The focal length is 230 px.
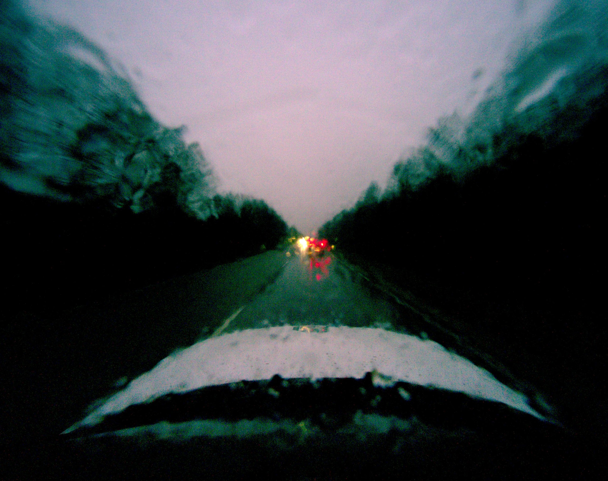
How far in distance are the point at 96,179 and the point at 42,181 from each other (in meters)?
1.79

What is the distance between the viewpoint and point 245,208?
43068 millimetres

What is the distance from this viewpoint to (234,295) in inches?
250

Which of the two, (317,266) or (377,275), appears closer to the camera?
(377,275)

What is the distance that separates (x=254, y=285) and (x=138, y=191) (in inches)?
496

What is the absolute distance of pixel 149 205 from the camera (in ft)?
48.7

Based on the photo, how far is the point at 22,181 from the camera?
850 centimetres

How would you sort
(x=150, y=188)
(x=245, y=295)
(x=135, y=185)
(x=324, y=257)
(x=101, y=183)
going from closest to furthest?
(x=245, y=295) → (x=101, y=183) → (x=135, y=185) → (x=150, y=188) → (x=324, y=257)

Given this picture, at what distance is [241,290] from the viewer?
7.00 metres

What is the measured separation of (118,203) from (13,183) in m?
5.12

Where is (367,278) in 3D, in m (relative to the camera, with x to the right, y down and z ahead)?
(2.31, 1.52, 8.90)

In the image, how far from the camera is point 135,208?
1459cm

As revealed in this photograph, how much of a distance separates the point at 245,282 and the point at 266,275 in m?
1.78

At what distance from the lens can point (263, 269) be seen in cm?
1206

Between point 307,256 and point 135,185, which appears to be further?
point 307,256

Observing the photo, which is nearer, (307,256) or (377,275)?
(377,275)

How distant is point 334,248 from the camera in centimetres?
3128

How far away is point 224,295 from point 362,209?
42.1 meters

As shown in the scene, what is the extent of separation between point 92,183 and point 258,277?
11.4 meters

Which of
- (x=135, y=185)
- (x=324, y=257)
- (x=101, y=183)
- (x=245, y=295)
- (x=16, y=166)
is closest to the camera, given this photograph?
(x=245, y=295)

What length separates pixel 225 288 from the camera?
24.4ft

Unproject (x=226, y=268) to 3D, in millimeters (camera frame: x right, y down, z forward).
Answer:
(-4435, 1584, 12381)

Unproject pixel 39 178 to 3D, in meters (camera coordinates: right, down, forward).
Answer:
(-11.17, -2.47, 9.44)
